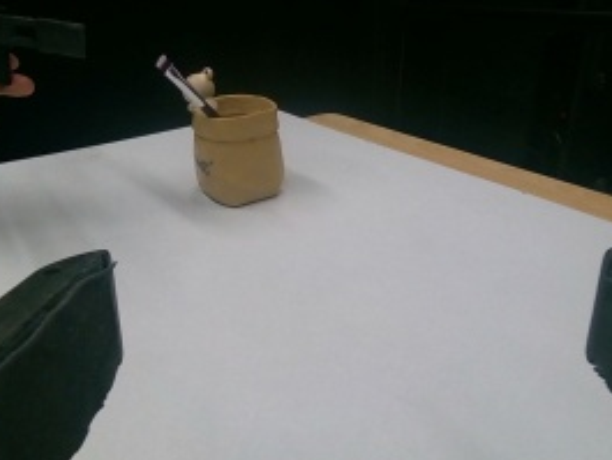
Prompt: What is the distance between pixel (493, 52) and the pot seen at (239, 149), measured point to point? [centimetres] Digits only.
Response: 131.9

Prompt: which is nearer, pixel (356, 236) or pixel (493, 52)
Response: pixel (356, 236)

Prompt: What distance separates pixel (160, 426) from the camera? [centimetres] Digits only.
Response: 22.1

Prompt: please estimate depth for the pot seen at (239, 149)
[centimetres] Digits only.
Response: 40.4

Prompt: Does pixel (255, 5) appear closer to the camera than pixel (294, 79) in this picture?
Response: Yes.

